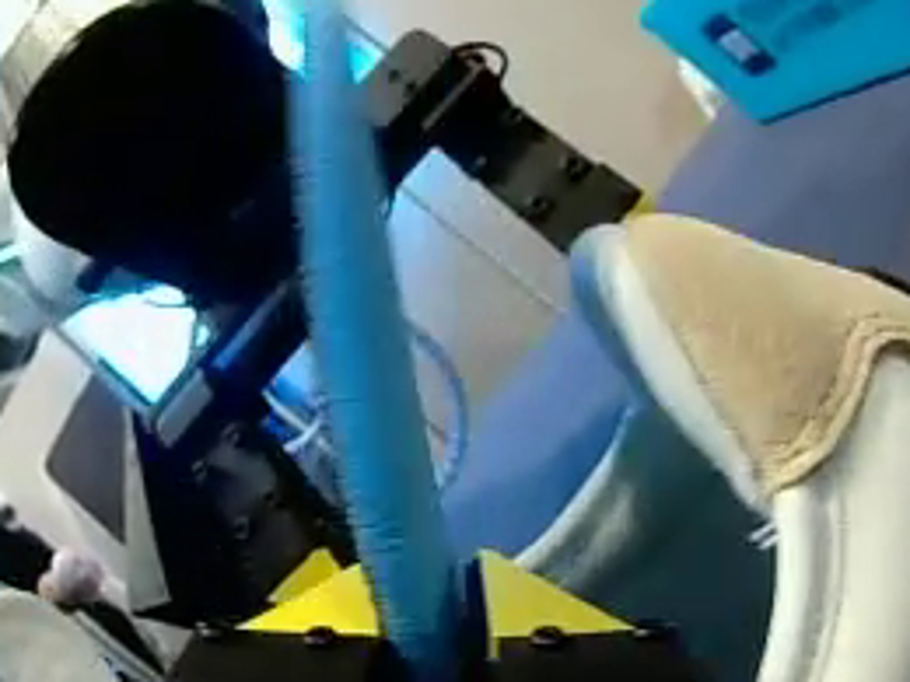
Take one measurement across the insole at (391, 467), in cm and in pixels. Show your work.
Real size ≈ 1.2 cm
Edges: (343, 478), (428, 459)
Apparent size = √((428 − 343)² + (478 − 459)²) = 87 px
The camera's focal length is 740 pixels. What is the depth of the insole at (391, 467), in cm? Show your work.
Depth = focal length × real size ÷ apparent size = 740 × 1.2 ÷ 87 = 10.2 cm
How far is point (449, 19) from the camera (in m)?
1.912
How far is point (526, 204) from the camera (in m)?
0.163
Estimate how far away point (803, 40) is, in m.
0.409
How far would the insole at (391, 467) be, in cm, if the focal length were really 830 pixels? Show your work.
Depth = focal length × real size ÷ apparent size = 830 × 1.2 ÷ 87 = 11.4 cm
